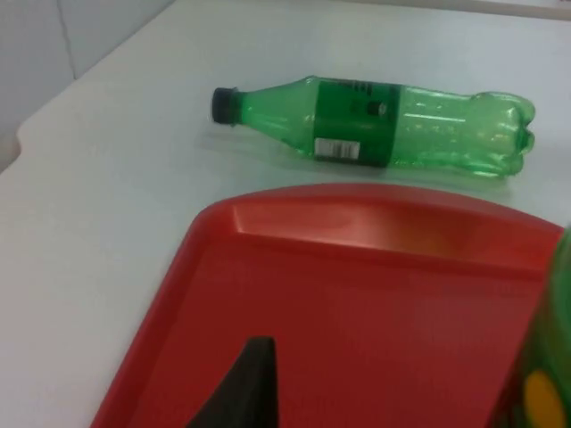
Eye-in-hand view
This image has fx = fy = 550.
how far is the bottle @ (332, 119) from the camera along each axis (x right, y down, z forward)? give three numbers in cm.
(3.1, -7.5, 39.5)
